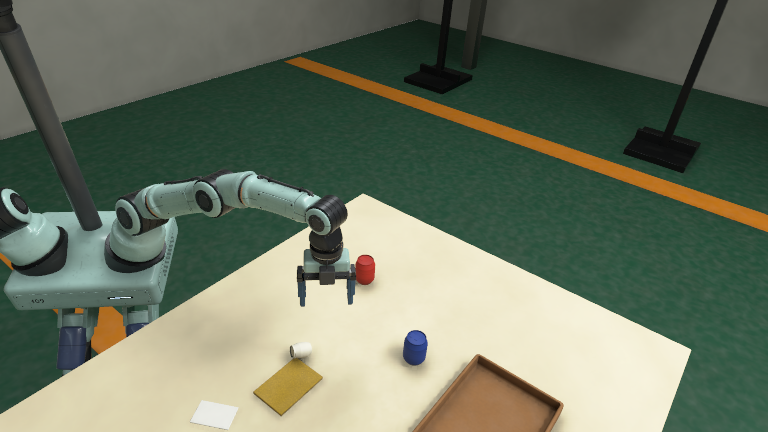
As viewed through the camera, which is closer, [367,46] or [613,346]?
[613,346]

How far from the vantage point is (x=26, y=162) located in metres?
3.39

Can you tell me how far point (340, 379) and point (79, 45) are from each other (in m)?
3.71

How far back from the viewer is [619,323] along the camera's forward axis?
55.23 inches

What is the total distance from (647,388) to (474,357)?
1.362ft

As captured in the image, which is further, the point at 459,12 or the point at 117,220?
the point at 459,12

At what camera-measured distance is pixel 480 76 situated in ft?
17.39

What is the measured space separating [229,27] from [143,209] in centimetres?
393.0

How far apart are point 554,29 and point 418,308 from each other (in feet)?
18.11

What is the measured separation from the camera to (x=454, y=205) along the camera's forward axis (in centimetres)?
327.6

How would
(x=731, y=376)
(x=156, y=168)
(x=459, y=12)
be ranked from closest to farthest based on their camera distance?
(x=731, y=376), (x=156, y=168), (x=459, y=12)

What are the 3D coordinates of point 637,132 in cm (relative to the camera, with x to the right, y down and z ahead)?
(201.9, -66.5, 414.6)

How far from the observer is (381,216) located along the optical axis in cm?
175.2

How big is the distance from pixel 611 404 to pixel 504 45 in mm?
5731

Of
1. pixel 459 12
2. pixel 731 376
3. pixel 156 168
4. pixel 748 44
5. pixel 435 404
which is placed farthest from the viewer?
pixel 459 12

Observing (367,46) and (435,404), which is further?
(367,46)

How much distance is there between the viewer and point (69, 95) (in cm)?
386.4

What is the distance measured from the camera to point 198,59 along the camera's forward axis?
4609 millimetres

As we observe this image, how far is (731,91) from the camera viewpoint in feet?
17.07

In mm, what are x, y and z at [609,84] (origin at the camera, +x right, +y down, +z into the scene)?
(2312, -1348, 5337)

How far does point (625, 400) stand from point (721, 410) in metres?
1.29

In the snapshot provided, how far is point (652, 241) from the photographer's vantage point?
3.08 m

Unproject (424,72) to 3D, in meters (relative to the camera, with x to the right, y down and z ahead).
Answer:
(0.400, -1.419, 5.147)
